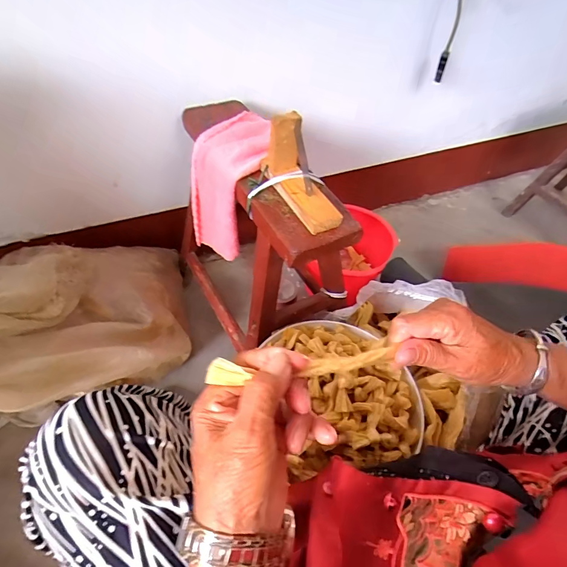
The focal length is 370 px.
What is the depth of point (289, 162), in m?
0.462
